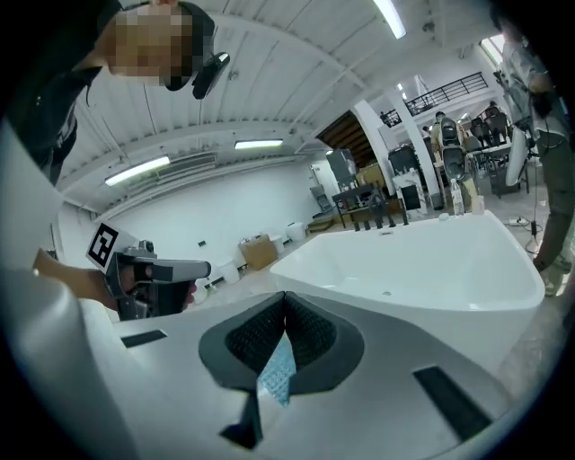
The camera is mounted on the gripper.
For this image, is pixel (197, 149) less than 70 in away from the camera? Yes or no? No.
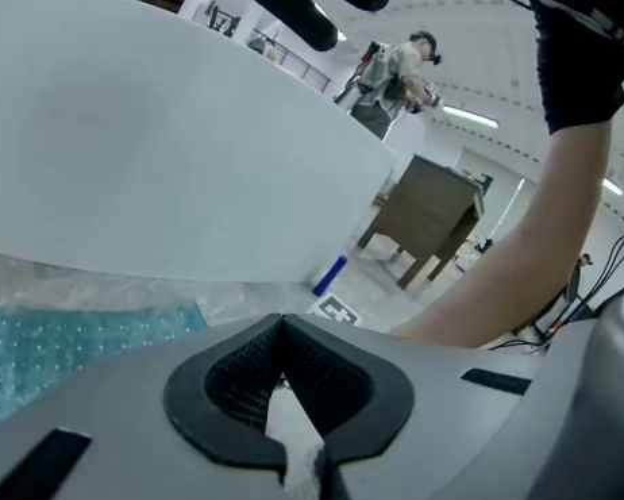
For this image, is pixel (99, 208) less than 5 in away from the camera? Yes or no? No.
